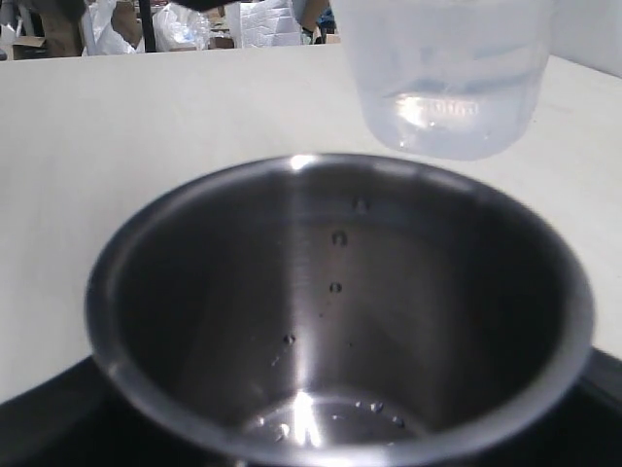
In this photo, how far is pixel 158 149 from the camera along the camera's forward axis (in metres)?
0.310

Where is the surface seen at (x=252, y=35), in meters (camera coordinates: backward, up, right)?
(-2.864, 1.059, -0.341)

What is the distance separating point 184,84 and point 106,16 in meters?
2.852

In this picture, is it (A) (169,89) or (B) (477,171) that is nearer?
(B) (477,171)

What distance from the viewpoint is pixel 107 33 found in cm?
285.6

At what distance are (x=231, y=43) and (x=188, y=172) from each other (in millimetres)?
2977

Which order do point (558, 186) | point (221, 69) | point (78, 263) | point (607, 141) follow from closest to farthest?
point (78, 263) → point (558, 186) → point (607, 141) → point (221, 69)

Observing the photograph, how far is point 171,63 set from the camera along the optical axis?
47.6 cm

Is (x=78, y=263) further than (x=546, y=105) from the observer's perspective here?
No

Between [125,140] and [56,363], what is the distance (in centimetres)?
18.6

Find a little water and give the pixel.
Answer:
(282, 430)

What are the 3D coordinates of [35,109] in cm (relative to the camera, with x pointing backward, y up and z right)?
(-35.7, 7.7, -20.2)

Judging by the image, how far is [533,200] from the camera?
0.889ft

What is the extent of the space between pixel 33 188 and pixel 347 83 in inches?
11.18

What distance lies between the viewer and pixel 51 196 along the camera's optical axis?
0.837 ft

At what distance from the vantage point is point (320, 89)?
427 mm

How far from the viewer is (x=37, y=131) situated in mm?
324

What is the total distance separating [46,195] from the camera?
256 millimetres
